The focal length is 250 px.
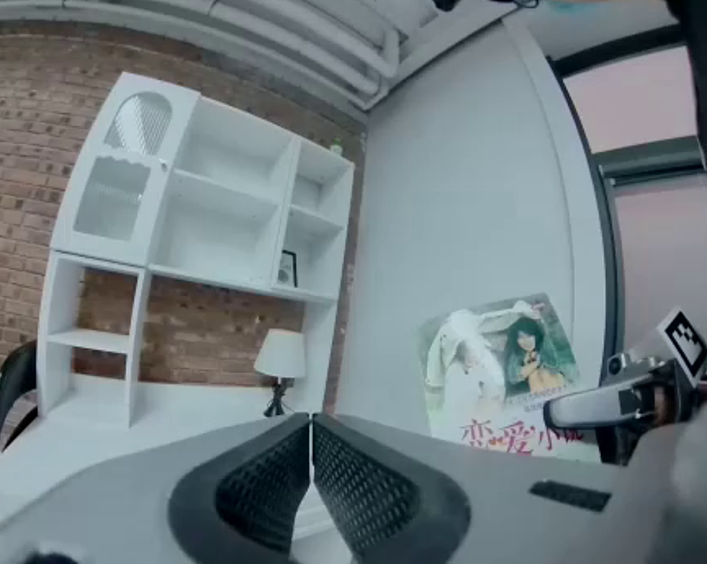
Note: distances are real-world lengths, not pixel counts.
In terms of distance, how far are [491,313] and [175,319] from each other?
1.061 meters

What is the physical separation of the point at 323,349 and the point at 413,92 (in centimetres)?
161.9

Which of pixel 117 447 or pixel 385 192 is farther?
pixel 385 192

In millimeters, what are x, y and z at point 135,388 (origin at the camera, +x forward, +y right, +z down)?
(583, -713, 355)

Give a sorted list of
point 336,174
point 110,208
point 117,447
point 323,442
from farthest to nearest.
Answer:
point 336,174, point 110,208, point 117,447, point 323,442

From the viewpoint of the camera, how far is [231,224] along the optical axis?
960 mm

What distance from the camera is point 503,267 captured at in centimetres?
88.5

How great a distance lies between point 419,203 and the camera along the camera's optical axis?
4.007ft

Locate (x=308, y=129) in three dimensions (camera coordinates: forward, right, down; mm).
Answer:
(1337, -241, -913)

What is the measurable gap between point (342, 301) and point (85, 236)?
121.2cm

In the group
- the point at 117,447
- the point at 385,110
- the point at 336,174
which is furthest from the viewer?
the point at 385,110

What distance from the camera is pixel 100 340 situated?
500mm

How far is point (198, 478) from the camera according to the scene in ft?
0.155

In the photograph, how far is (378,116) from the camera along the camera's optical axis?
157.7cm

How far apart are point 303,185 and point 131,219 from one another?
0.827m

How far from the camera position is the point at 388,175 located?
141.4 cm

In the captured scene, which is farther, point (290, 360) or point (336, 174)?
point (336, 174)

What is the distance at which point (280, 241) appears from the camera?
84.5cm

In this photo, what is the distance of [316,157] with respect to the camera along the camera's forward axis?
3.379 ft

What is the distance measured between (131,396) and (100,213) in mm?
570

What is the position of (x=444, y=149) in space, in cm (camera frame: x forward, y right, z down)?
(115.8, 46.6, -65.7)

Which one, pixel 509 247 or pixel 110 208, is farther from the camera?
pixel 509 247

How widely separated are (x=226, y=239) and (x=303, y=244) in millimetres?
370
